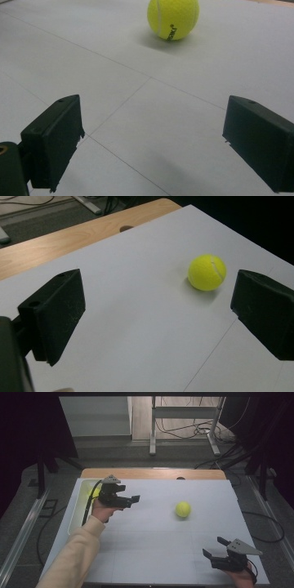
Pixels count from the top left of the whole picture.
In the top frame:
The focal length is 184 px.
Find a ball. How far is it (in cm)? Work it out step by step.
Location: (173, 16)
Edges: (147, 17), (198, 17)
Size in pixels = 198 - 147 = 51 px
Real size ≈ 6.3 cm
Distance = focal length · real size / size in pixels = 184 · 6.3 / 51 = 22.7 cm
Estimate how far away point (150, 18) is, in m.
0.233
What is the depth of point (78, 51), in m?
0.245
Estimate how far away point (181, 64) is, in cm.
21.7
